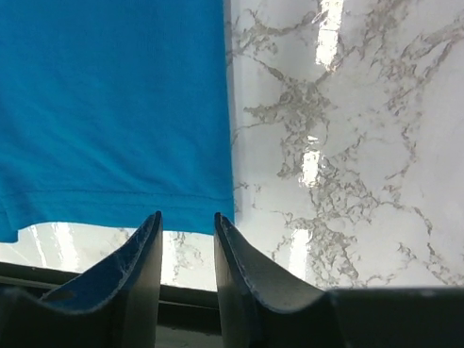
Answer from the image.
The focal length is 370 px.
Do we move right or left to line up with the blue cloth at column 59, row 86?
Left
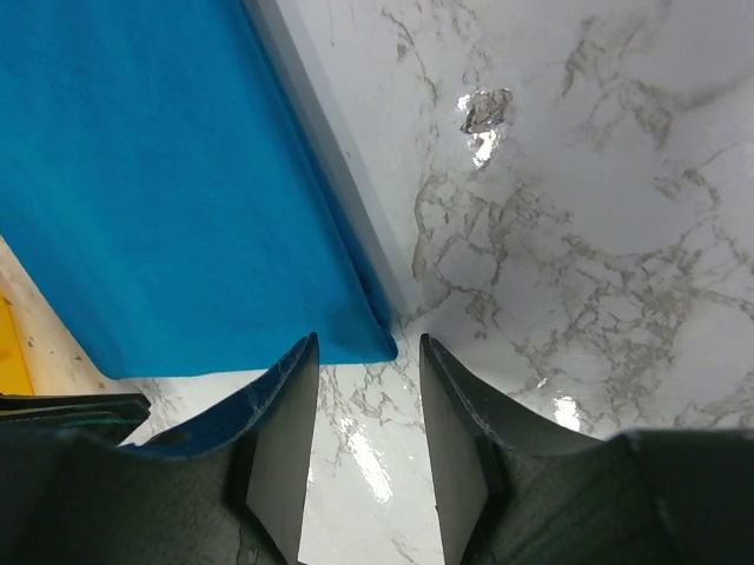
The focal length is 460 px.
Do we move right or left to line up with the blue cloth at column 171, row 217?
Left
